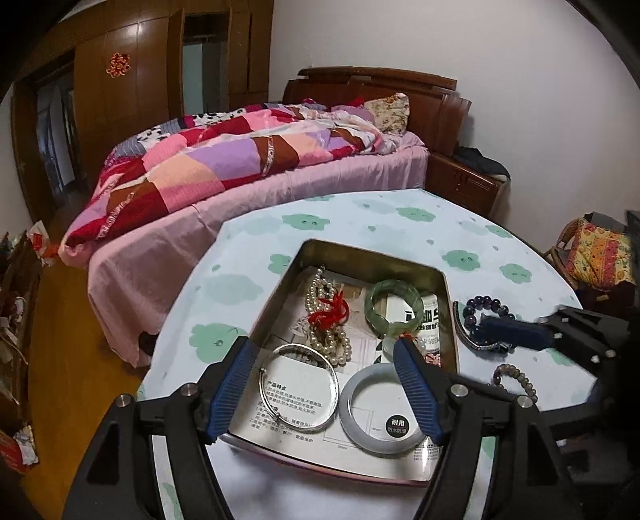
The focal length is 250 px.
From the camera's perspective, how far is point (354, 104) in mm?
1600

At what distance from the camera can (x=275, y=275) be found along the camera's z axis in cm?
26.5

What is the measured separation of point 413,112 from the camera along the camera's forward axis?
1431mm

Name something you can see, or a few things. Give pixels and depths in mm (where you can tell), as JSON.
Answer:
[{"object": "purple bead bracelet", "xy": [487, 305]}, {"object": "red tassel", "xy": [327, 321], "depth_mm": 202}, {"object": "green jade bangle", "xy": [393, 306]}, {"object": "metal strap", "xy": [461, 330]}, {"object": "bed", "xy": [240, 171], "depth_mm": 771}, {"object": "silver bangle", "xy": [298, 388]}]

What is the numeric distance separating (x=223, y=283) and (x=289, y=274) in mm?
81

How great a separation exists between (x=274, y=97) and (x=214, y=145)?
280.4 cm

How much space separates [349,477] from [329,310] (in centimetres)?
14.3

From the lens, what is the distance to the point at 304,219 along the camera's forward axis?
351mm

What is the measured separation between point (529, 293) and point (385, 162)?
1.116m

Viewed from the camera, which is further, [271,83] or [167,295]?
[271,83]

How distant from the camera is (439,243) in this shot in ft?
1.118

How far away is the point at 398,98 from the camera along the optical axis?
1395 mm

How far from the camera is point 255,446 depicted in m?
0.102

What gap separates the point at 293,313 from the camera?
9.03 inches

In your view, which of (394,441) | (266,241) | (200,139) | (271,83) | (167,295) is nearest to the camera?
(394,441)

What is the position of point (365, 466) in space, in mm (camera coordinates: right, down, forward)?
(29, 129, 128)

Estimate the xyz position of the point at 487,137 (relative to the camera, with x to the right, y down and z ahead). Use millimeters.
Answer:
(1212, -1018, 1300)

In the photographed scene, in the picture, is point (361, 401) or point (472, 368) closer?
point (361, 401)
